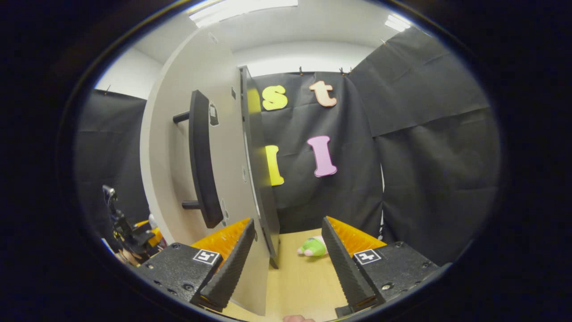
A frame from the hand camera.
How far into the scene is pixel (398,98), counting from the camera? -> 580 mm.
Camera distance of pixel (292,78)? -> 1018 mm.
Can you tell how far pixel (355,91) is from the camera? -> 942 mm.
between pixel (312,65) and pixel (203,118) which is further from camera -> Pixel (312,65).
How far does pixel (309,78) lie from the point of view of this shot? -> 1013 mm.
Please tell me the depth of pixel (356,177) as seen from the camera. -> 945 mm.
